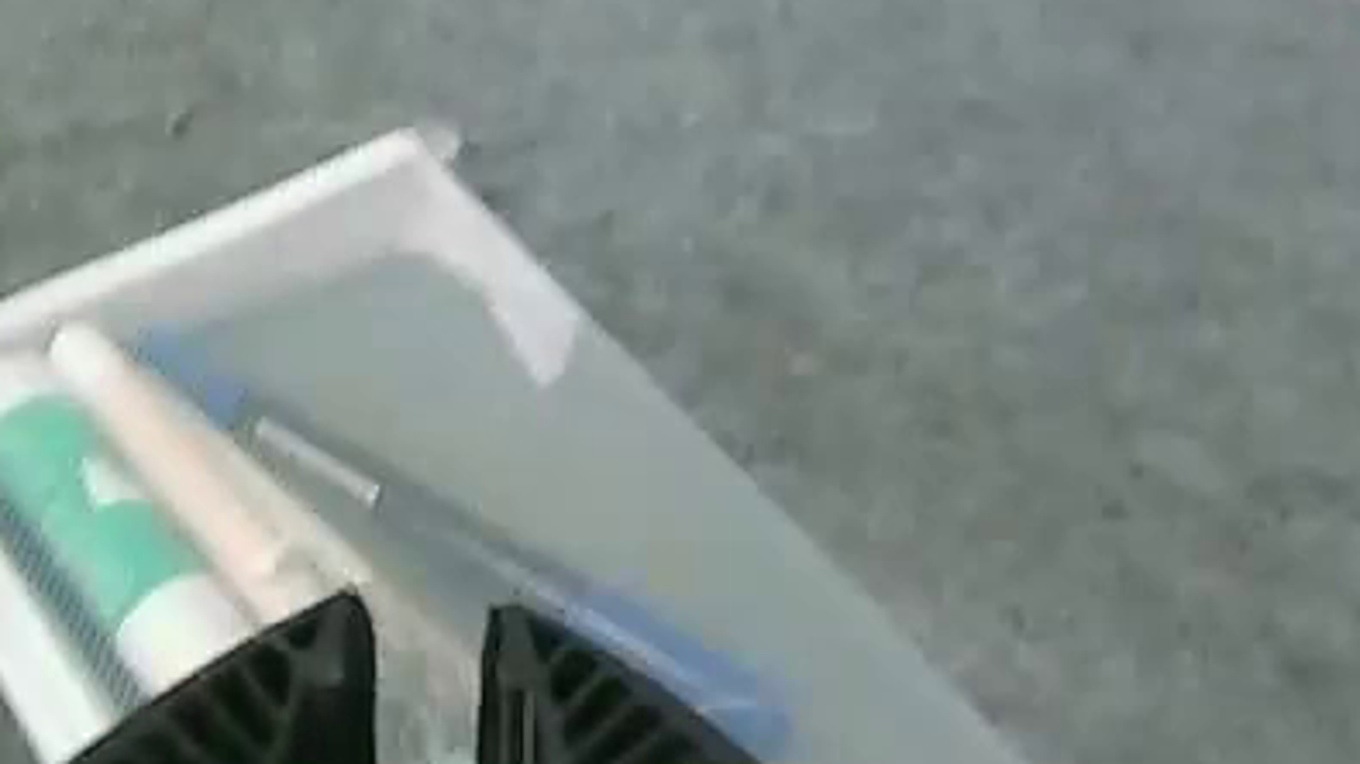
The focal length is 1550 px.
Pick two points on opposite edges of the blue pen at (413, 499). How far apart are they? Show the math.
True span ≈ 14.7 cm
Edge pixels: (143, 334), (786, 728)
Span in pixels = sqrt((786 - 143)^2 + (728 - 334)^2) = 754 px
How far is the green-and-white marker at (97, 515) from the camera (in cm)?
25.4
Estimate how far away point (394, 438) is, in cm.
30.0
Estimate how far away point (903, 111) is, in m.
0.383
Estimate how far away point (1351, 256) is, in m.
0.357
